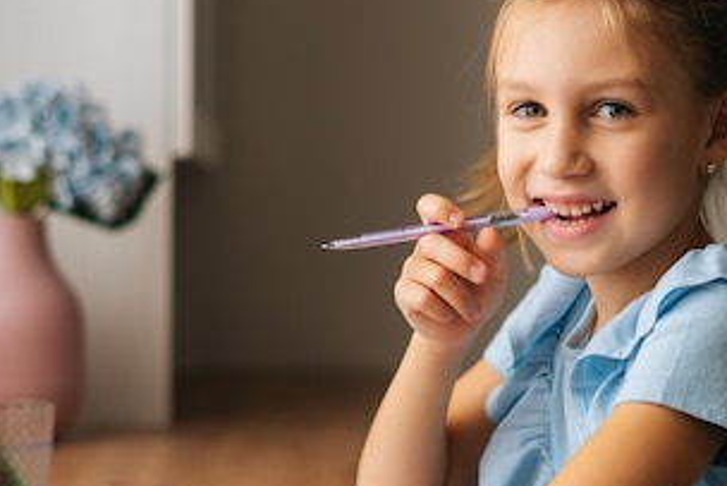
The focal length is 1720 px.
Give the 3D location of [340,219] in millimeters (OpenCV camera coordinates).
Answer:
(-34, -36, 2600)

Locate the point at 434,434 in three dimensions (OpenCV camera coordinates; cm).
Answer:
(5, 14, 127)

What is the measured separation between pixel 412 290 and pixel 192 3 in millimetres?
812

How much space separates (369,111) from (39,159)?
0.94 m

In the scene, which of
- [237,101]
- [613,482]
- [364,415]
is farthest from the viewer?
[237,101]

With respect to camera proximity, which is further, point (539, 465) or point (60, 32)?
point (60, 32)

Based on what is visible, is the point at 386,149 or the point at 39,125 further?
the point at 386,149

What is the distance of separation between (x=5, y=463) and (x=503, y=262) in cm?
43

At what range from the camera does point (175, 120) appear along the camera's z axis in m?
1.91

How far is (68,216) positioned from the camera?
187 cm

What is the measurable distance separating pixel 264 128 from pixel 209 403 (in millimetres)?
573

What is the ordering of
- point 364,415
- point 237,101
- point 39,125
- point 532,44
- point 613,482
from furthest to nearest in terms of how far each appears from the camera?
point 237,101 → point 364,415 → point 39,125 → point 532,44 → point 613,482

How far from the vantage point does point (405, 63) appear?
260cm

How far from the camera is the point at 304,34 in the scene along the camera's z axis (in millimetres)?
2584

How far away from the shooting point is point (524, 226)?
1167 mm

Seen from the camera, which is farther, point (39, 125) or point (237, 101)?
point (237, 101)

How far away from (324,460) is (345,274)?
93 centimetres

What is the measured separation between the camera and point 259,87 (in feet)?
8.46

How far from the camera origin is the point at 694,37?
116cm

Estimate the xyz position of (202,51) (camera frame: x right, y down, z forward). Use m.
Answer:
(-0.21, -0.24, 2.20)

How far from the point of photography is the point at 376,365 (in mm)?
2600

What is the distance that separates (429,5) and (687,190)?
1.48 meters

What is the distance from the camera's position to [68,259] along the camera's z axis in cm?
194
